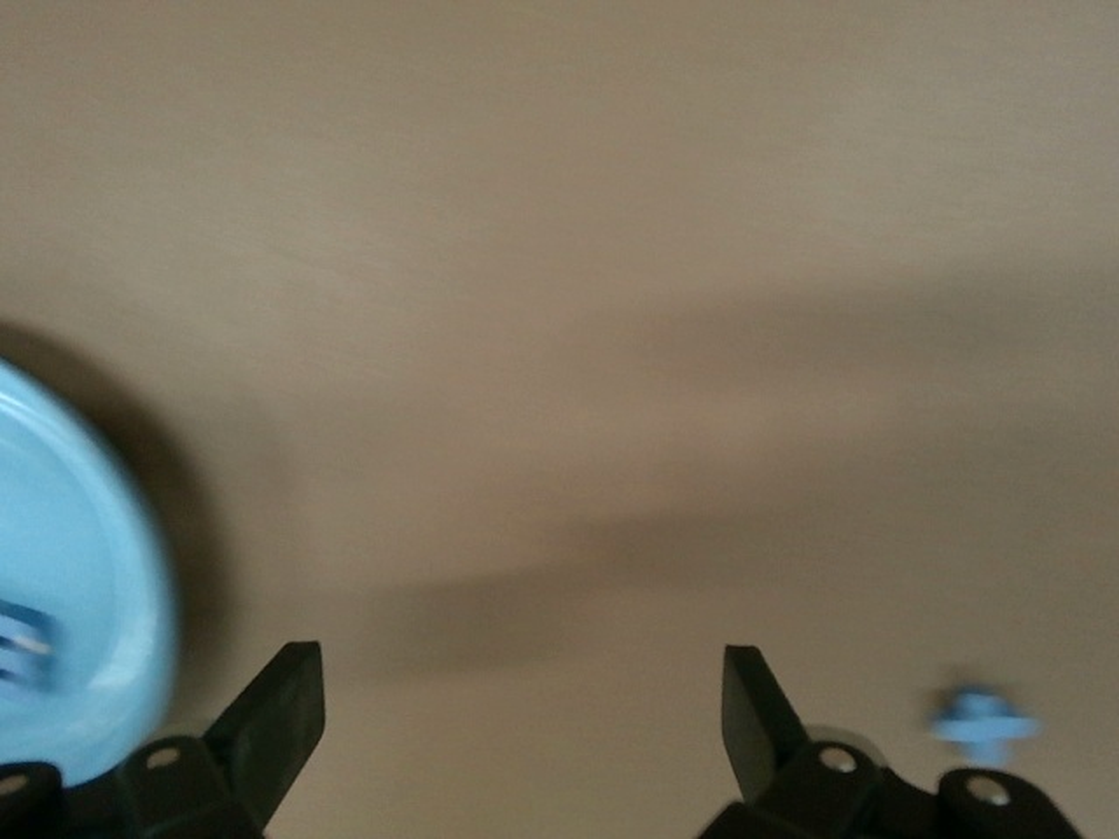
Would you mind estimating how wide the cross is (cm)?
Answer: 2.6 centimeters
